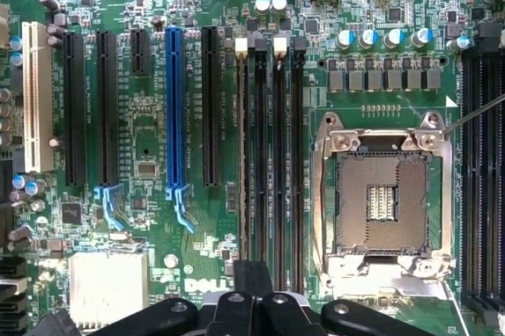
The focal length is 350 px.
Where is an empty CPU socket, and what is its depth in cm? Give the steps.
Pixel: (382, 199)
Endpoints: (381, 254), (383, 152)
Size in the image = sqrt((383 - 381)**2 + (254 - 152)**2) = 102 px
Real size ~ 5.8 cm
Depth = focal length * real size / size in the image = 350 * 5.8 / 102 = 19.9 cm
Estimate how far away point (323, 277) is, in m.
0.198
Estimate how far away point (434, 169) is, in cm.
19.4
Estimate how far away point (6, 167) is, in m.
0.207
